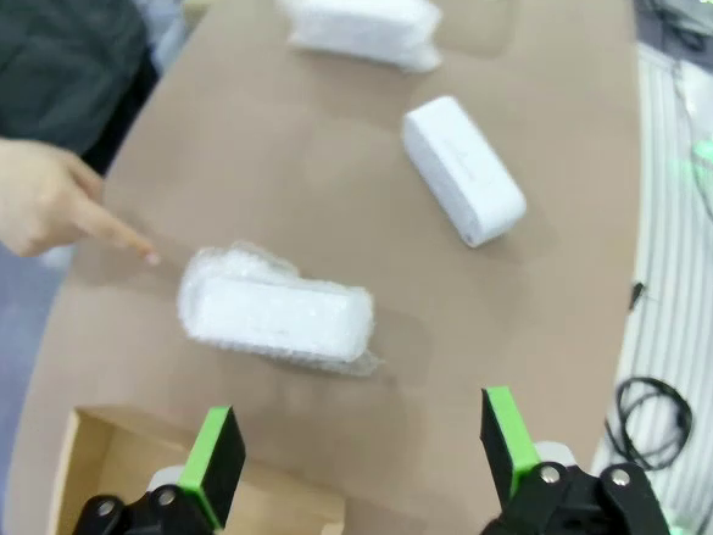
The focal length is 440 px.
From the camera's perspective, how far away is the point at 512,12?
0.517 m

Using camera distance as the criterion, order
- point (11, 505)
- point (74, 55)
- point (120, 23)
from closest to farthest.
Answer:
point (11, 505) < point (74, 55) < point (120, 23)

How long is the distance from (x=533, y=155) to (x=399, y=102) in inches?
6.32

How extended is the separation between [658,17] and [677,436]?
201.4 cm

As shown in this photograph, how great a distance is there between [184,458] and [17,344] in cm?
145.5

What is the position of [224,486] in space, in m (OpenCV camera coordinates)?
(-0.038, 0.064, 0.114)

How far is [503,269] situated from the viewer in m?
0.424

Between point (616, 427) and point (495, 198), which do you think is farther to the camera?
point (616, 427)

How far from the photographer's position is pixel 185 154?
0.459 m

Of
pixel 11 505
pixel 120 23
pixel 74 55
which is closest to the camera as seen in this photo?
pixel 11 505

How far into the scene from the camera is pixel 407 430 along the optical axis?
1.267 feet

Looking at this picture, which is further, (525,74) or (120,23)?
(120,23)

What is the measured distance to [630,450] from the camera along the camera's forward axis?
47.0 centimetres

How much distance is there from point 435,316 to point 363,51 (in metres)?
0.305

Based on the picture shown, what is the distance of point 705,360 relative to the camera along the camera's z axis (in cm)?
52.4

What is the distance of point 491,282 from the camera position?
0.421m

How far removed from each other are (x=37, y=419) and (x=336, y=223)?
1.323ft

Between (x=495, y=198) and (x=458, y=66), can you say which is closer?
(x=495, y=198)

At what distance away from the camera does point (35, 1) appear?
1.250ft

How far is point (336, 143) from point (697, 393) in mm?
629

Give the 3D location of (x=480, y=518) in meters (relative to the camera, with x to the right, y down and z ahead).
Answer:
(0.119, 0.238, 0.364)

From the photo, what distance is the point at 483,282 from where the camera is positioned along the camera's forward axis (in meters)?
0.421

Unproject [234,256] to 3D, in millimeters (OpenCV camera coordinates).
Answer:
(-98, -9, 348)
